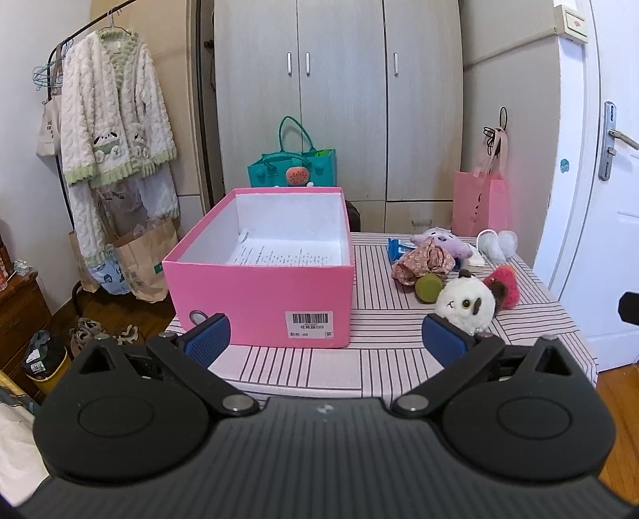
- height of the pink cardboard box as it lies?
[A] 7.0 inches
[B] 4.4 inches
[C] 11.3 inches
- B
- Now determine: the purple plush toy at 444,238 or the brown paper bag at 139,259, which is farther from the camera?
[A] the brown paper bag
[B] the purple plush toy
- A
